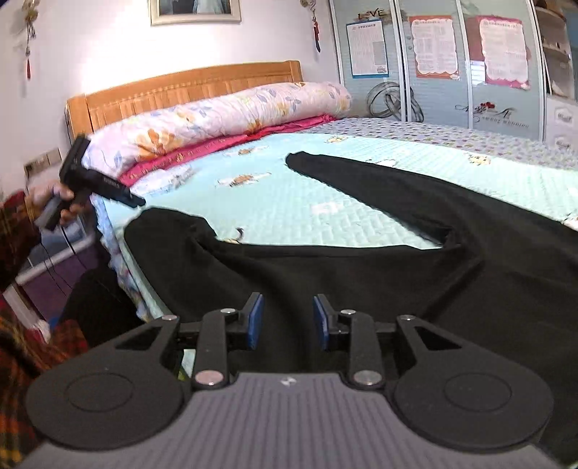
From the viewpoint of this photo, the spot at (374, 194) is nineteen inches away.
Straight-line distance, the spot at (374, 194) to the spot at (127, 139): thirty-seven inches.
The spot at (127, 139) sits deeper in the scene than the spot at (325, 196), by fifteen inches.
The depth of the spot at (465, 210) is fourteen inches.
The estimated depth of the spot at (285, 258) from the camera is thirteen inches.
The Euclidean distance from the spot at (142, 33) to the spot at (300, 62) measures fifty inches.
